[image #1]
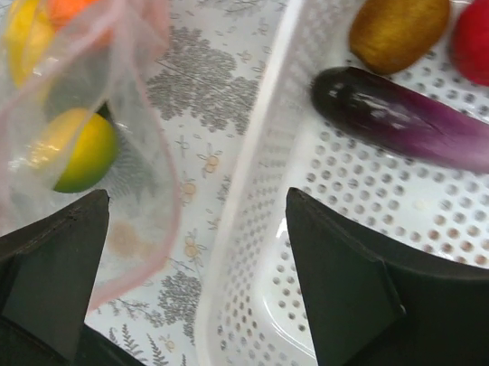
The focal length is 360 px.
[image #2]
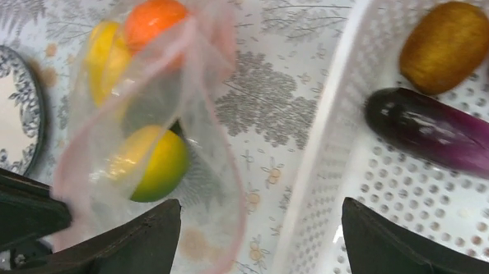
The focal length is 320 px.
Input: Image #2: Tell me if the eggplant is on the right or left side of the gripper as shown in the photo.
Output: right
